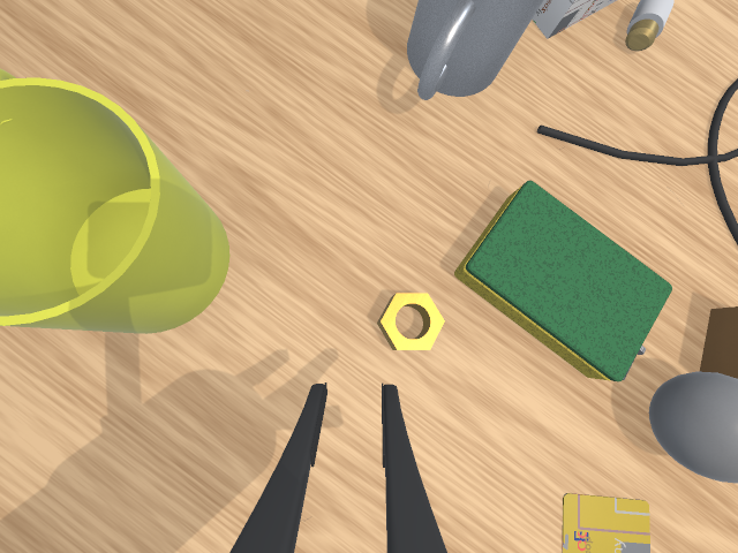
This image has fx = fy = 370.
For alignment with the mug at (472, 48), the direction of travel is right.
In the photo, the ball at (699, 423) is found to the right of the gripper.
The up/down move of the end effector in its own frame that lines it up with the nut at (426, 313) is 0.002 m up.
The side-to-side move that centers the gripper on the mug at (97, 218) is 0.152 m left.
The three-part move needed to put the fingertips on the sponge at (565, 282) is 0.118 m right, 0.020 m up and 0.070 m forward.
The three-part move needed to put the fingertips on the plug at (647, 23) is 0.199 m right, 0.170 m up and 0.187 m forward.
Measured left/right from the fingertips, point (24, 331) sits 0.183 m left.
